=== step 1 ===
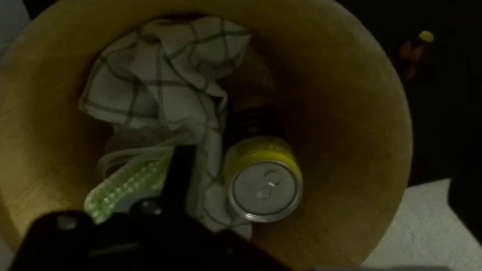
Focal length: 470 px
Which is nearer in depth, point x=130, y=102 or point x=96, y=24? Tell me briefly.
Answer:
The nearer one is point x=96, y=24.
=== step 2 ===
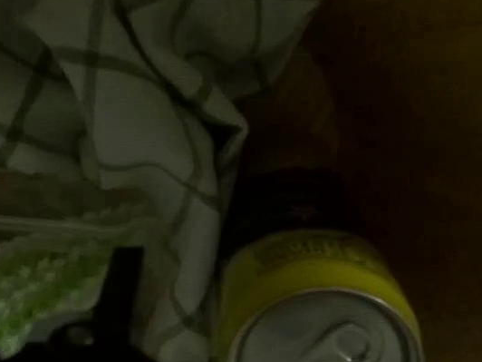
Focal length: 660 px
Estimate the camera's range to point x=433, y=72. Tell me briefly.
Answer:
23.7 centimeters, roughly.
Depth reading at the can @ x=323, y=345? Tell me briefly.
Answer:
Depth: 18.0 centimeters.
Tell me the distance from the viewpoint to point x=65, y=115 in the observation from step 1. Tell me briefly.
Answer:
The depth is 37.7 centimeters.
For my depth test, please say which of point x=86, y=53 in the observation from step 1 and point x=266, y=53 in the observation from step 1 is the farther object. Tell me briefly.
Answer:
Point x=266, y=53 in the observation from step 1 is the farther one.
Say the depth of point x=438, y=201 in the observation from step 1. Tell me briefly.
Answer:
I'd estimate 53.3 centimeters.
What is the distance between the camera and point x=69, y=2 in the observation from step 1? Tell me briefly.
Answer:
The camera is 27.6 centimeters from point x=69, y=2 in the observation from step 1.
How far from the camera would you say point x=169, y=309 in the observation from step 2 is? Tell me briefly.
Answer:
That's 23.6 centimeters.
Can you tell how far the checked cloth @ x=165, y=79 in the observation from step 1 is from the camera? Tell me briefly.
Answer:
I'd estimate 35.5 centimeters.
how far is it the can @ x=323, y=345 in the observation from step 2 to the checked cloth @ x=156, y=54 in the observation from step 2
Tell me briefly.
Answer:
Roughly 10.4 centimeters.
